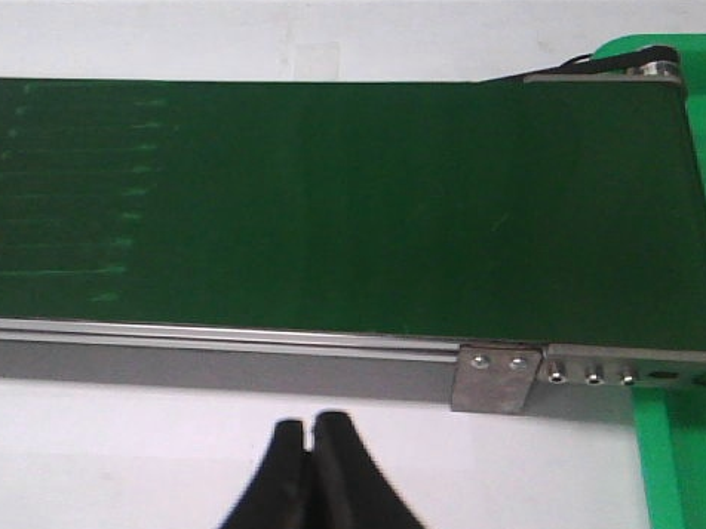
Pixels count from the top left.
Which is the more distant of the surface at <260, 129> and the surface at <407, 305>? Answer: surface at <260, 129>
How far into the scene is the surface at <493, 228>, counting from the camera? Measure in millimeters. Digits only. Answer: 335
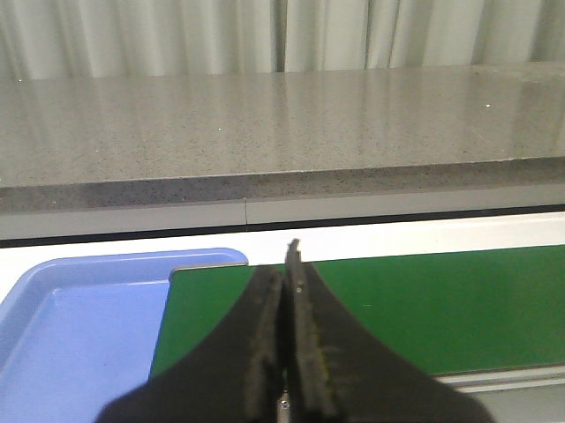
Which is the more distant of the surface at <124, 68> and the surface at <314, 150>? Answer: surface at <124, 68>
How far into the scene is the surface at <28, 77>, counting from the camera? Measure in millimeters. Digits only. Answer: 1099
